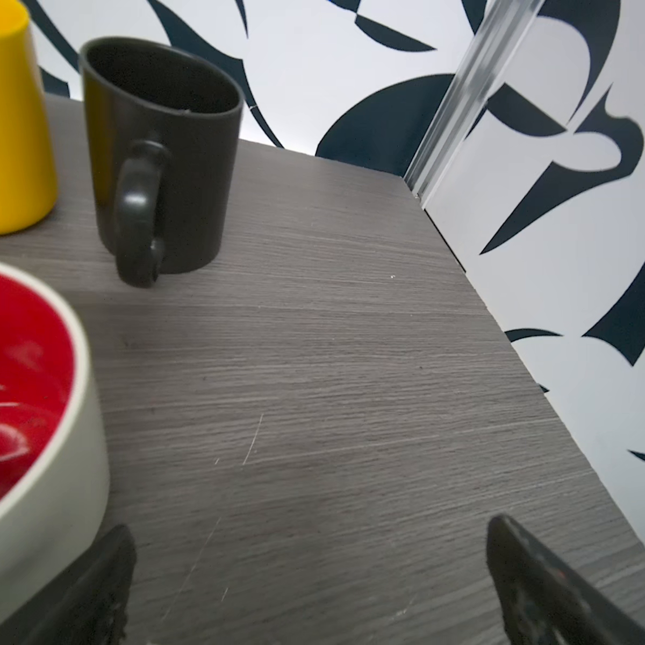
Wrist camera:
[request] Of the handle at (134,213) and the black mug at (177,216), which has the smaller depth?
[reply] The handle.
[request] I need the actual distance from the handle at (134,213) to the black mug at (177,216), not the on-screen one. No need to be exact.
[reply] ~2 inches.
[request] How wide is the black mug at (177,216), for grasping purposes? No need to be exact.
[reply] ~3 inches.
